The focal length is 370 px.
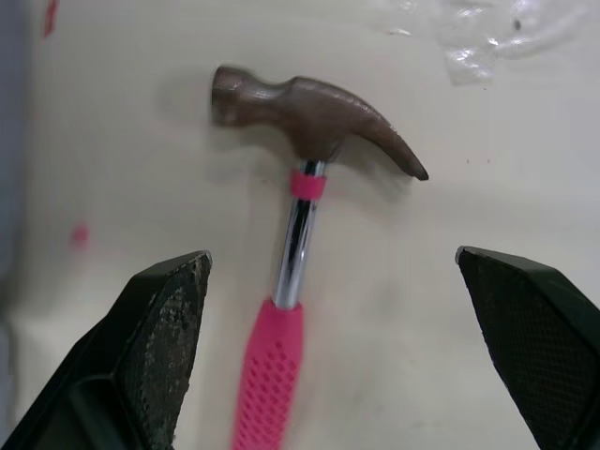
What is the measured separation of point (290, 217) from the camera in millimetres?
125

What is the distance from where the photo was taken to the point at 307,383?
146mm

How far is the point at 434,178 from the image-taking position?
4.85 inches

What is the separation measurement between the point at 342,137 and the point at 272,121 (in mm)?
22

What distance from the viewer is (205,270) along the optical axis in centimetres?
10.1

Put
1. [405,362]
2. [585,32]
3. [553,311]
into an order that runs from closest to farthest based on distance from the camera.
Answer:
1. [553,311]
2. [585,32]
3. [405,362]

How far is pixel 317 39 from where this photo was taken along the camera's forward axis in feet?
0.368

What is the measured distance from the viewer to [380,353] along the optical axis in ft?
0.462

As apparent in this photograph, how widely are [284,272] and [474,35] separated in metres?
0.097

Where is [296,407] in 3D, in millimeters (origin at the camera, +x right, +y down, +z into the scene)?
(-2, 72, 149)

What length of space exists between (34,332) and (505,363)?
0.160 meters

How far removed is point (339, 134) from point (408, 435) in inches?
4.88

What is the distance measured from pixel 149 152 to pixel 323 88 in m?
0.061

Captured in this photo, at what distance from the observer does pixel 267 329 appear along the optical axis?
0.132m

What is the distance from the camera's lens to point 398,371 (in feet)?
0.468

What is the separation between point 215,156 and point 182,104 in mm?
19

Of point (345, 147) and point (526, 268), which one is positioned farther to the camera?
point (345, 147)

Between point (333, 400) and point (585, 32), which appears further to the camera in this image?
point (333, 400)

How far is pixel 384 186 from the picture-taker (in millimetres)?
124

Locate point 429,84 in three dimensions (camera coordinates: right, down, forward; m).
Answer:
(0.040, -0.046, 0.116)

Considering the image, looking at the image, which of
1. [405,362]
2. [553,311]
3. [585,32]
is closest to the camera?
[553,311]

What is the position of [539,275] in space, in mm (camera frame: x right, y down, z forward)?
(48, 9, 75)

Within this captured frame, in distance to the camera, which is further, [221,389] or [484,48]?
[221,389]
